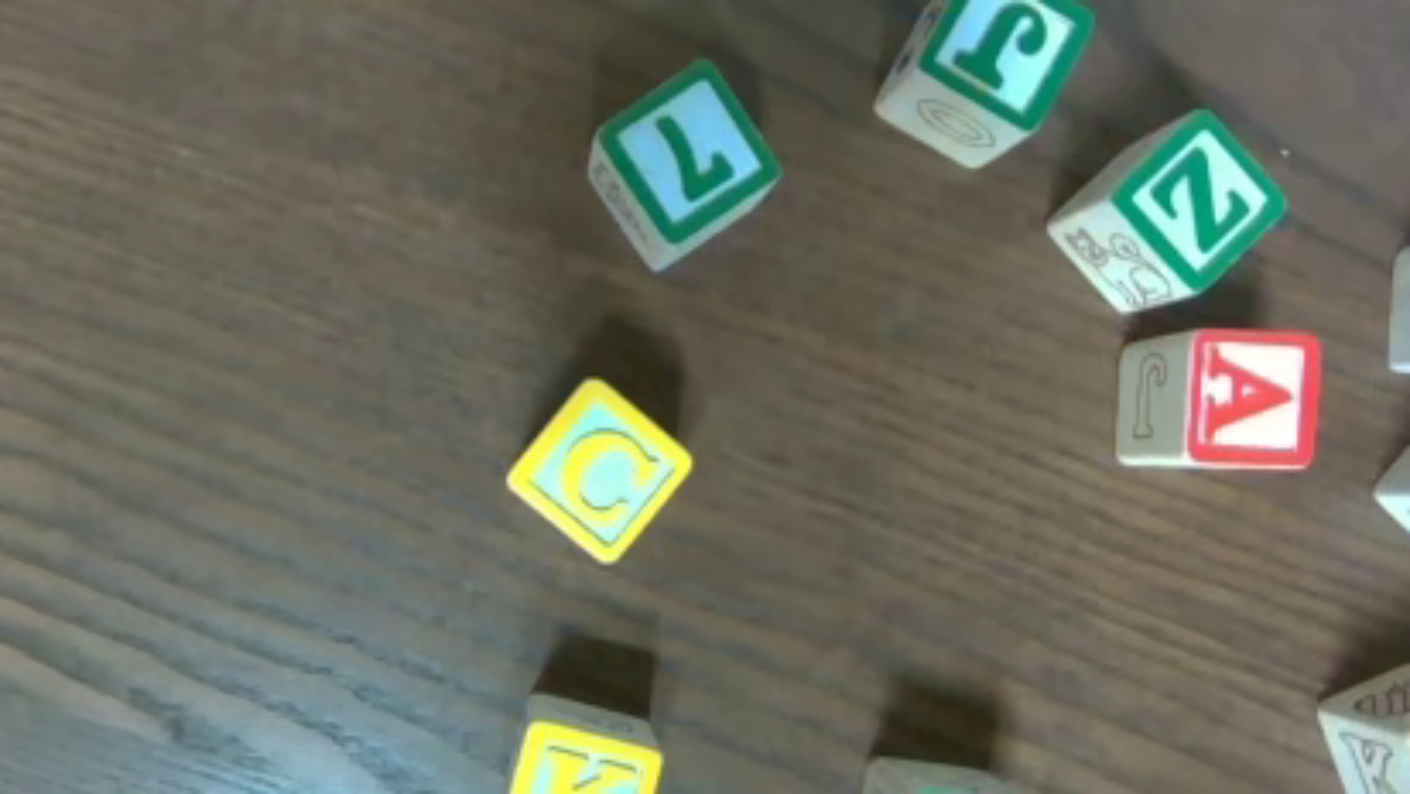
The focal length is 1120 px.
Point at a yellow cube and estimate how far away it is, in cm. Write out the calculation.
Pixel: (600, 470)
Edge pixels: (555, 526), (646, 415)
Apparent size = sqrt((646 - 555)**2 + (526 - 415)**2) = 144 px
True size ~ 3.1 cm
Distance = focal length * true size / apparent size = 1120 * 3.1 / 144 = 24.1 cm
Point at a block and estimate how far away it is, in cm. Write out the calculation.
Pixel: (1004, 29)
Edge pixels: (919, 25), (1053, 101)
Apparent size = sqrt((1053 - 919)**2 + (101 - 25)**2) = 154 px
True size ~ 3.3 cm
Distance = focal length * true size / apparent size = 1120 * 3.3 / 154 = 24.0 cm
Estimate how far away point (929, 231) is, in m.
0.270
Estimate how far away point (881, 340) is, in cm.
27.0
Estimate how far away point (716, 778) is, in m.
0.273
